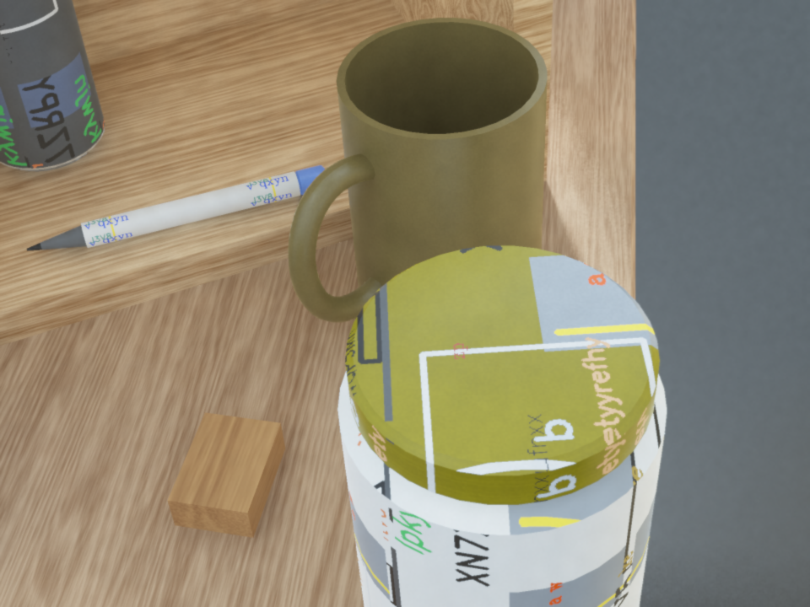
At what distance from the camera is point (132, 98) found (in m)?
0.603

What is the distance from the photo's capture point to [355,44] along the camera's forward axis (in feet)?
2.054

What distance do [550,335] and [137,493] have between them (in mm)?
207

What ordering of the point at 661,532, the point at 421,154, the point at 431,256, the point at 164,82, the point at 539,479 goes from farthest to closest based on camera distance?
the point at 661,532 > the point at 164,82 > the point at 431,256 > the point at 421,154 > the point at 539,479

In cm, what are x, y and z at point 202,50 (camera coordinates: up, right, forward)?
(12.6, -10.1, 62.9)

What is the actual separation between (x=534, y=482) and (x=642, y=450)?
3.5cm

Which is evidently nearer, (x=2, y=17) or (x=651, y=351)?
(x=651, y=351)

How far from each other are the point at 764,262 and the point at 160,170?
109.3 cm

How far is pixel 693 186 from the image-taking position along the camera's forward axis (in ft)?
5.312

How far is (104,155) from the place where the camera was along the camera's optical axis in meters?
0.572

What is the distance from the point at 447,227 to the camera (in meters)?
0.450

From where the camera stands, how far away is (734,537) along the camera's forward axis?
48.81 inches

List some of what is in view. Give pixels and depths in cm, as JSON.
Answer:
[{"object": "jar", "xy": [502, 434], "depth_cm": 28.8}, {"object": "pen", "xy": [184, 211], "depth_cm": 52.8}]

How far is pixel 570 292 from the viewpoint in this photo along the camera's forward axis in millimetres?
320

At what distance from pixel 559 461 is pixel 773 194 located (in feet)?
4.585

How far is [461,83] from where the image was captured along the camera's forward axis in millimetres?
491

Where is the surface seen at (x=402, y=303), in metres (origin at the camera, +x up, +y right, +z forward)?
(0.000, -0.001, 0.320)

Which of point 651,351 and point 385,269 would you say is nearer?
point 651,351
